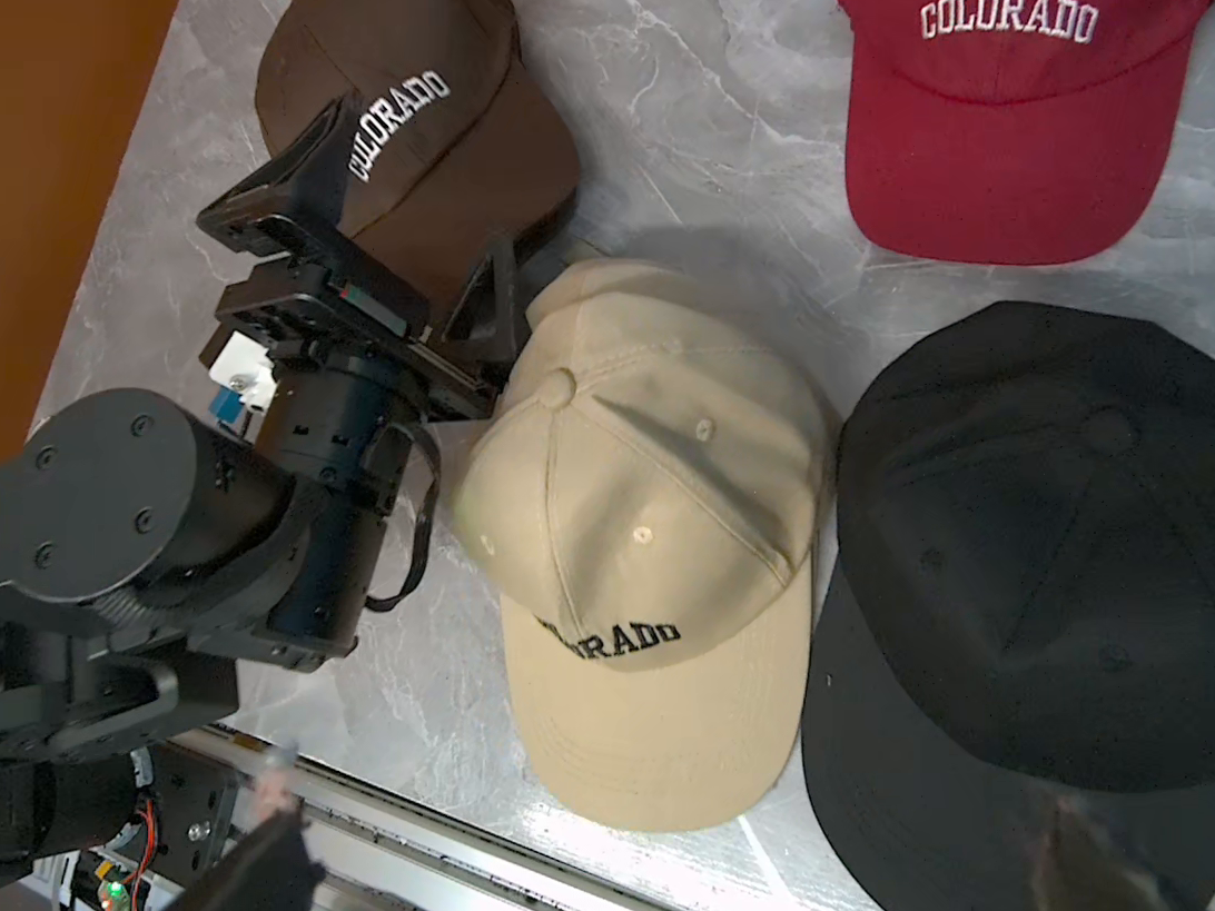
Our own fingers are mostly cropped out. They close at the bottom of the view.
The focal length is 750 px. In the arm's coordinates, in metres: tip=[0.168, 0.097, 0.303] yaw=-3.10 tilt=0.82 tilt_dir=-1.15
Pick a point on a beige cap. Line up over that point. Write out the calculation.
Beige cap: at (644, 483)
Where the gripper would land: (903, 718)
Error right in the image ≈ -0.083 m
Error up in the image ≈ 0.088 m
Image right, in the arm's axes = (cos(yaw), sin(yaw)) = (cos(-3.10), sin(-3.10)) = (-0.999, -0.042)
Image up, in the arm's axes = (-sin(yaw), cos(yaw)) = (0.042, -0.999)
Move = error right × image right + error up × image up = -0.083 × (-0.999, -0.042) + 0.088 × (0.042, -0.999) = (0.087, -0.084) m
New position = tip + move = (0.168, 0.097) + (0.087, -0.084) = (0.255, 0.013) m
Length of the move = √(0.087² + (-0.084)²) = 0.121 m
Lined up before moving (within 0.02 m)? 0.121 ≥ 0.02, so no
